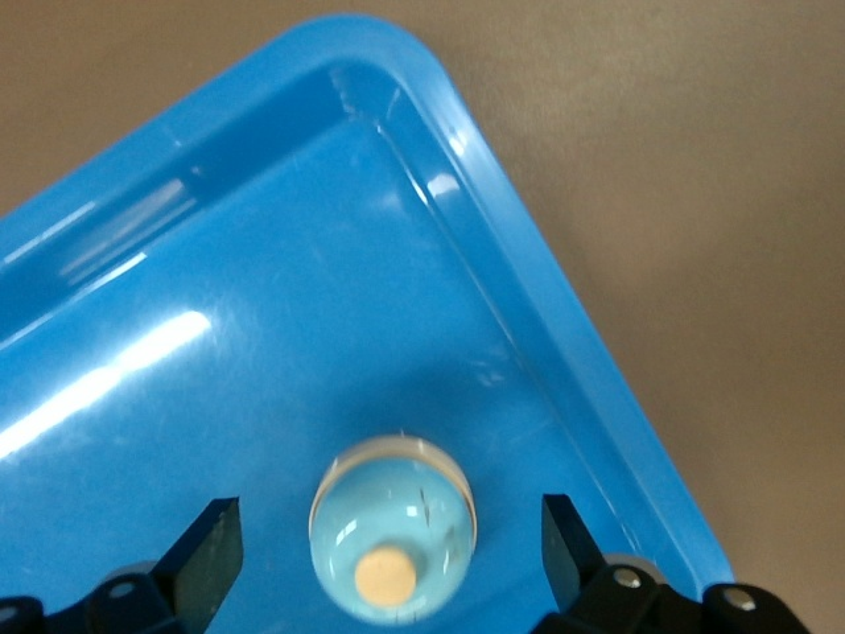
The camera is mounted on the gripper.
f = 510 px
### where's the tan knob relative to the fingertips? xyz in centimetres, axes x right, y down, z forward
-0.2, 2.6, 0.7

